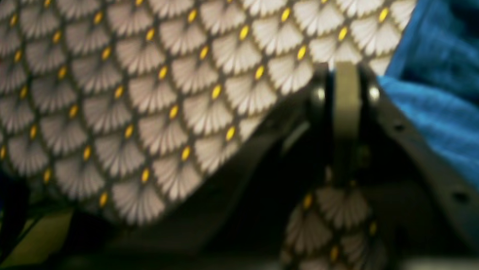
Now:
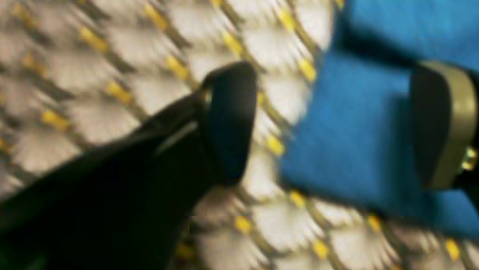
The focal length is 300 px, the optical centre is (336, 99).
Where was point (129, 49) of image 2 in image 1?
out of view
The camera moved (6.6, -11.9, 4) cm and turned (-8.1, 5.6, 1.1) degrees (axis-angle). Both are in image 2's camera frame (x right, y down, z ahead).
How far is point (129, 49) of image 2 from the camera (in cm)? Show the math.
In image 1: out of view, so can't triangulate
Depth ≈ 14.4 cm
